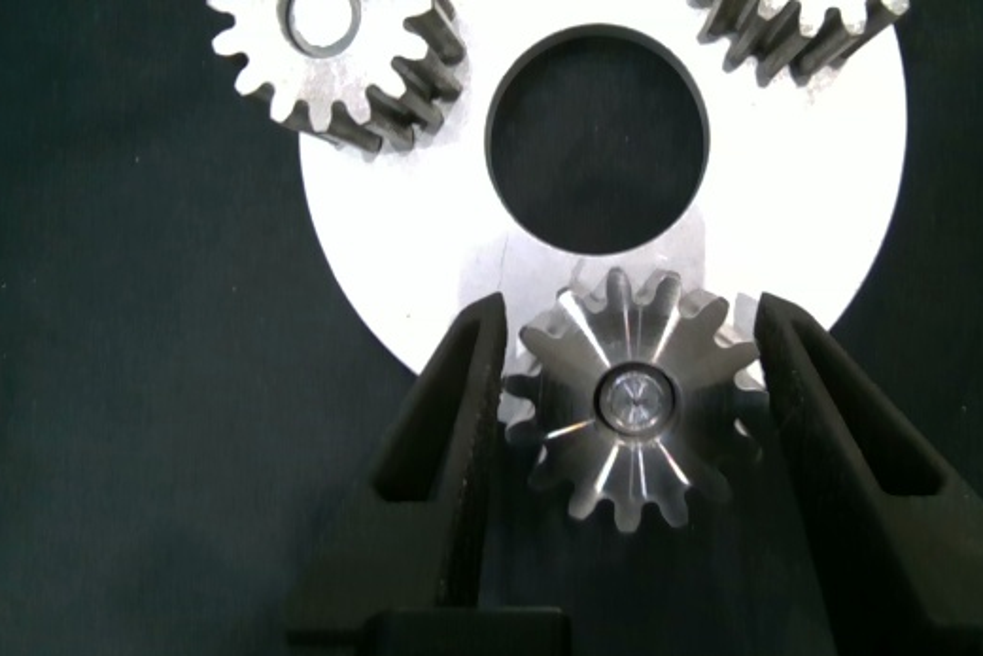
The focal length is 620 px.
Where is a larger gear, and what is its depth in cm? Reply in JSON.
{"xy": [634, 420], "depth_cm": 10.8}
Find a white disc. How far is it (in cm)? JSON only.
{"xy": [396, 208], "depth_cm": 14.1}
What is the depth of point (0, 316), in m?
0.15
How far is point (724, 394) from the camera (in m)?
0.11
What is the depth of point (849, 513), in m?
0.08
